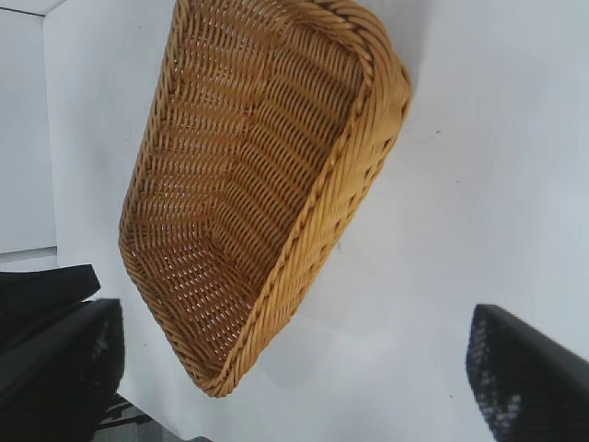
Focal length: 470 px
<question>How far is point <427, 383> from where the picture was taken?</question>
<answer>31.4 cm</answer>
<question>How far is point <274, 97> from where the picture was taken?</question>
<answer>39.2 cm</answer>
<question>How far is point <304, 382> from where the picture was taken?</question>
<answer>38.9 cm</answer>
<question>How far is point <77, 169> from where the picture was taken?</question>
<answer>65.1 cm</answer>
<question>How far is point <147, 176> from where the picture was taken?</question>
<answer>37.9 cm</answer>
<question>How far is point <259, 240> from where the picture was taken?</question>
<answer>41.2 cm</answer>
